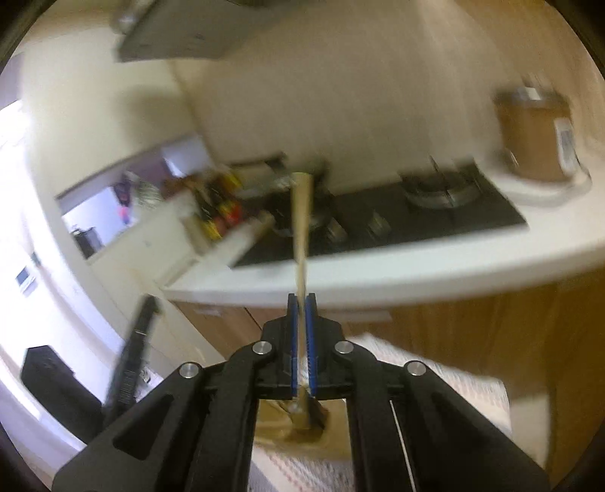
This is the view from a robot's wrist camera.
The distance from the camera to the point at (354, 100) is 69.1 centimeters.
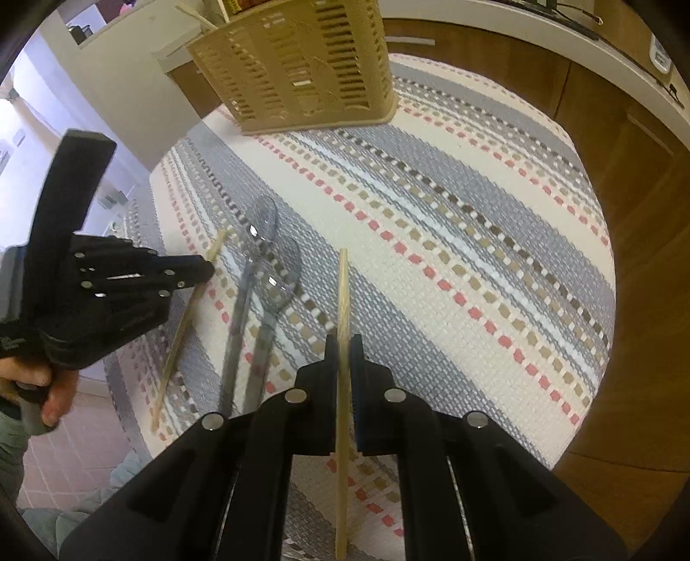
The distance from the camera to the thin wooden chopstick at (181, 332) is 19.0 centimeters.
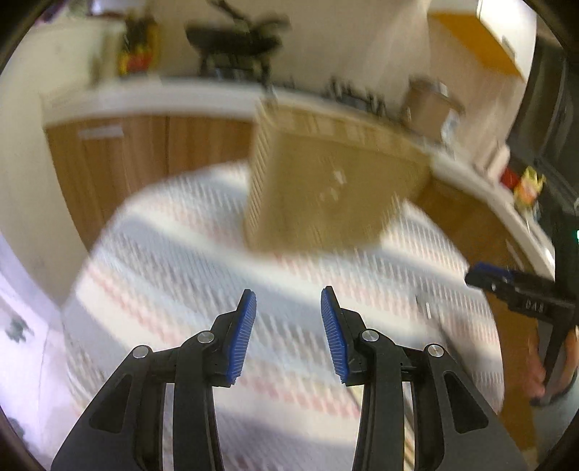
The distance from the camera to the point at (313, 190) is 18.5 centimeters.
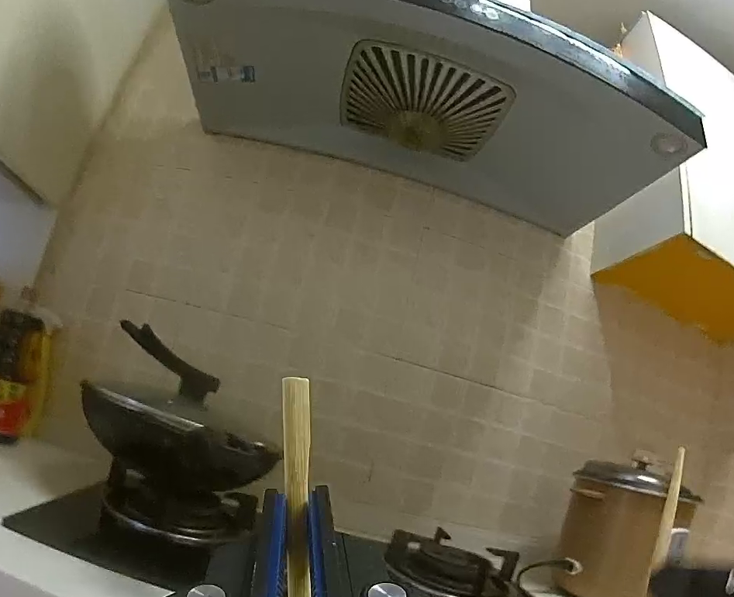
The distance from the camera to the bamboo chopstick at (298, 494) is 11.6 centimeters.
